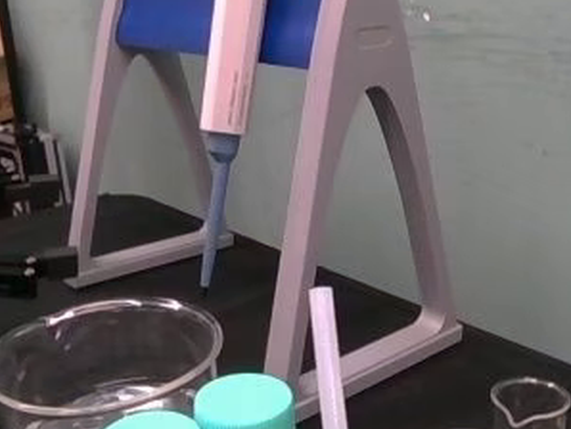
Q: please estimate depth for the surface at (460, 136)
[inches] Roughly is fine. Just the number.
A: 33
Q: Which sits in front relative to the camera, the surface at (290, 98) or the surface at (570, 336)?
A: surface at (570, 336)
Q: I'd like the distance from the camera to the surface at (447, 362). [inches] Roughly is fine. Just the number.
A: 20
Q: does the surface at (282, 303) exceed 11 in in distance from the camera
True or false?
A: true
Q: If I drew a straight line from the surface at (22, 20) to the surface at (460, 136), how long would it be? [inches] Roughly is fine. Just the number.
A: 51
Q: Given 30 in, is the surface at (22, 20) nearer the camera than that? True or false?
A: false
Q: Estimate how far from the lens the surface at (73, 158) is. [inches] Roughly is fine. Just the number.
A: 69
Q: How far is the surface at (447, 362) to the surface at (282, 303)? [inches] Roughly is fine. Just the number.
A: 6
